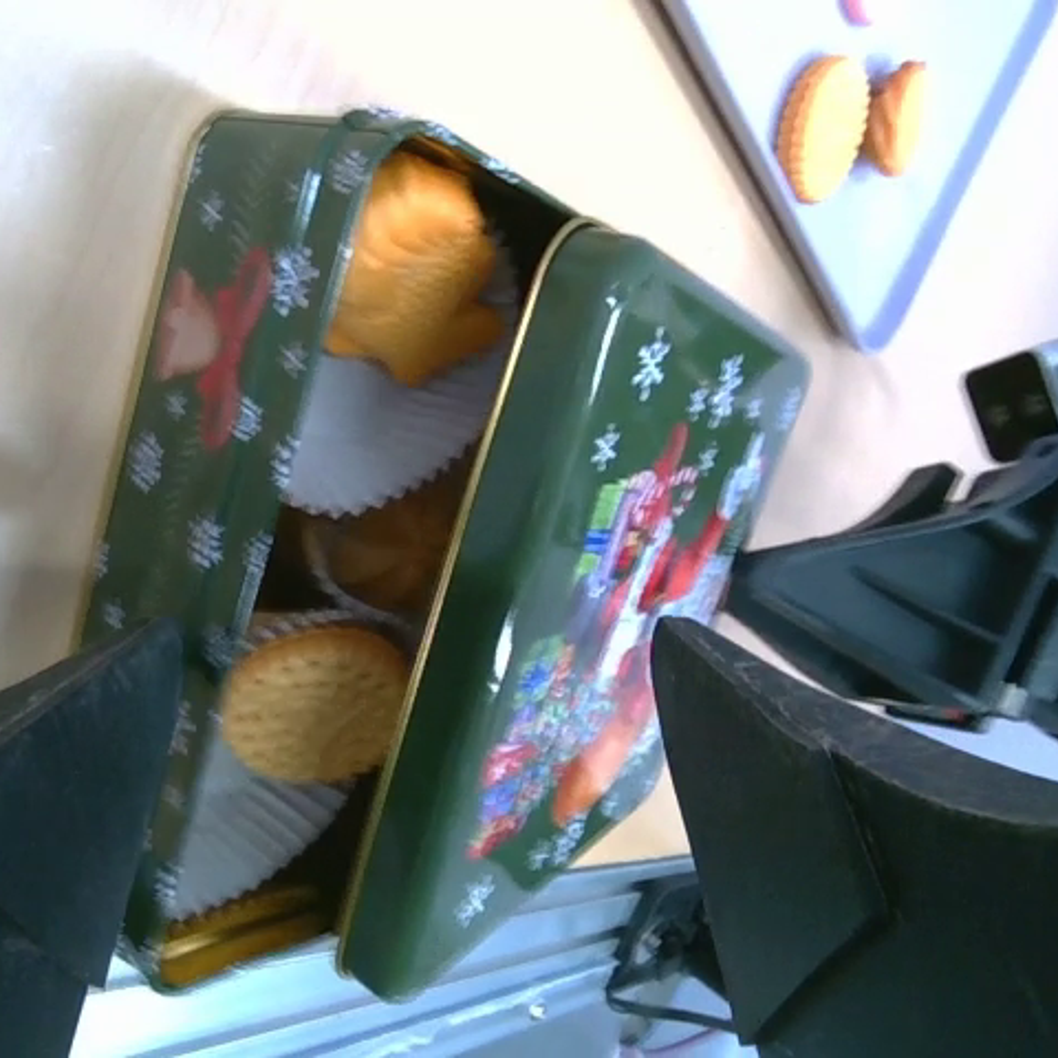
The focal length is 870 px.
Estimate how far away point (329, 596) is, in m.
0.191
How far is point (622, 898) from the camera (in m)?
0.472
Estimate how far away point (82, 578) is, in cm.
18.0
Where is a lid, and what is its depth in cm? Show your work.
Pixel: (651, 397)
Endpoints: (453, 961), (690, 276)
Span in pixels = √((690 − 453)² + (961 − 276)²) = 725 px
Real span ≈ 16.2 cm
Distance from the camera = focal length × real span ÷ span in pixels = 870 × 16.2 ÷ 725 = 19.4 cm
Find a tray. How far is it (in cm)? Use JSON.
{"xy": [867, 243], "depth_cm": 37.5}
